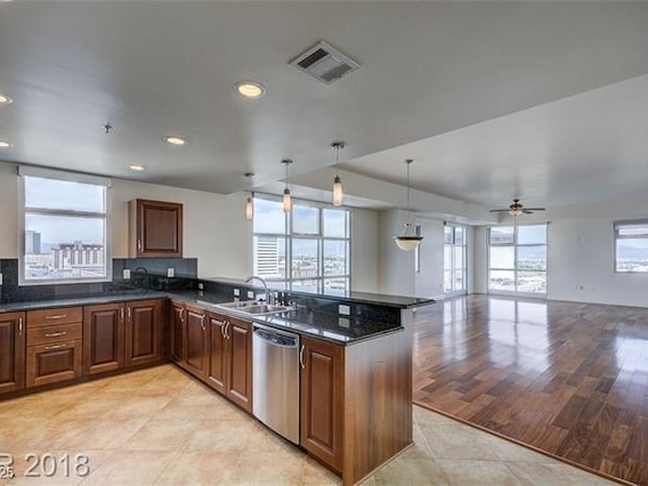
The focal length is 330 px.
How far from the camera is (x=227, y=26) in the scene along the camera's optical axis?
1421 millimetres

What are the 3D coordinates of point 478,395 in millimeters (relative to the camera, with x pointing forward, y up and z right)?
(3465, -1566, 1584)

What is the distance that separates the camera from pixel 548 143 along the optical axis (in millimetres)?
4028

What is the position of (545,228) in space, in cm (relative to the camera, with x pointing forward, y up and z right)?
(1053, 44, 688)

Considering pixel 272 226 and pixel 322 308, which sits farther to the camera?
pixel 272 226

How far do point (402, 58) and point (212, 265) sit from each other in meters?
4.39

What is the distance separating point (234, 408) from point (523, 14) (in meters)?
3.44

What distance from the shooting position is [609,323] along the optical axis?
700 cm

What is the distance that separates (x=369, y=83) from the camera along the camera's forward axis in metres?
1.91

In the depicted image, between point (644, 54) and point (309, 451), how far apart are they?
9.74ft

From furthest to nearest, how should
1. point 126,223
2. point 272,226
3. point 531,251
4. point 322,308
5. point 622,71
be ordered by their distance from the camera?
point 531,251 > point 272,226 > point 126,223 > point 322,308 > point 622,71

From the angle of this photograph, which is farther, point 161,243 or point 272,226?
point 272,226

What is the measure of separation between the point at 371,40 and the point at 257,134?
142 centimetres

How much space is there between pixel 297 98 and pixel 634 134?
387cm

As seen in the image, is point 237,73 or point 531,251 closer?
point 237,73

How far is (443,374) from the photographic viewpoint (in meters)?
4.00

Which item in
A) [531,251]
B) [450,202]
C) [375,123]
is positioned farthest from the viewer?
[531,251]

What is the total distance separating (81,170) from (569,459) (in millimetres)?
5450

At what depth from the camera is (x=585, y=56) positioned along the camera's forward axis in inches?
65.1

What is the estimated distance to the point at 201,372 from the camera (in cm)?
355

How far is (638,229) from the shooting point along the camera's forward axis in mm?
9051

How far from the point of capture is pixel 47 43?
4.94 feet

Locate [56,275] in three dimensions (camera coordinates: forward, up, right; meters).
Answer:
(3.90, -0.39, -3.20)
